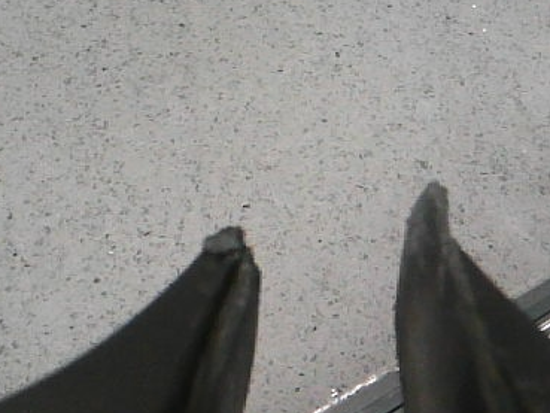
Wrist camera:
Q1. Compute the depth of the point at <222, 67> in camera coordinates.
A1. 39.3 centimetres

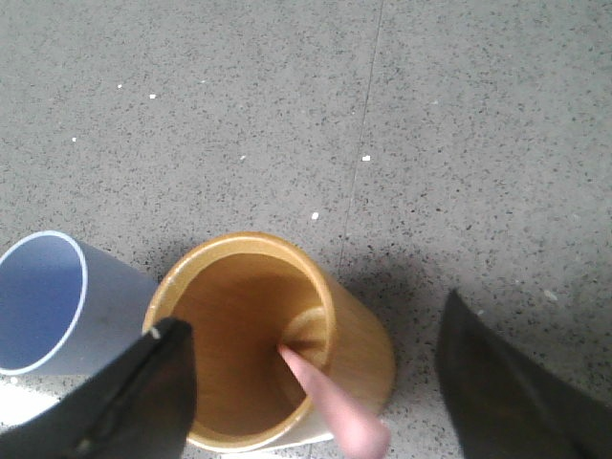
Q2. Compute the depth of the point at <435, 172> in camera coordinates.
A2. 31.6 centimetres

